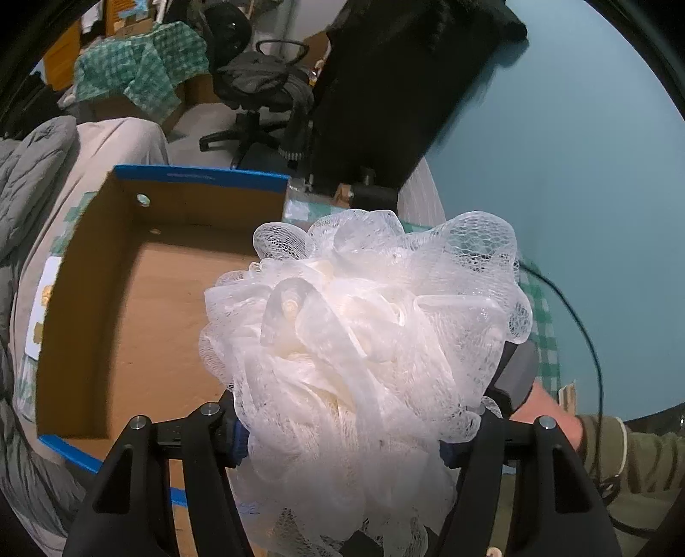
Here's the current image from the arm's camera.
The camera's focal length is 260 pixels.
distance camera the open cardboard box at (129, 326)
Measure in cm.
23.3 cm.
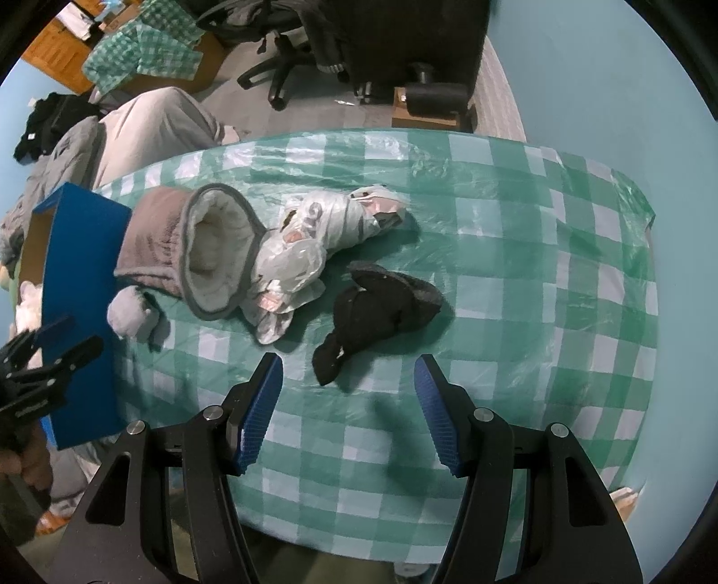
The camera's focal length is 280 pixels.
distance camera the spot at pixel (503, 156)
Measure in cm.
18.2 cm.
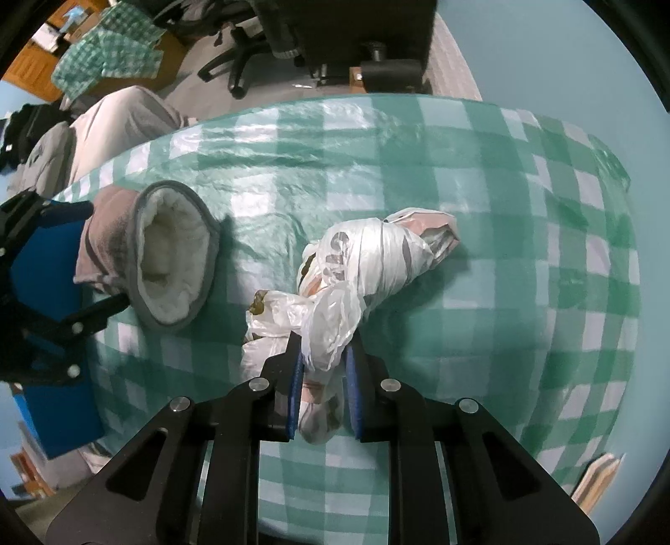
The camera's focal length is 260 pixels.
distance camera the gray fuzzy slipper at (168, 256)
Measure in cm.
14.7 cm.
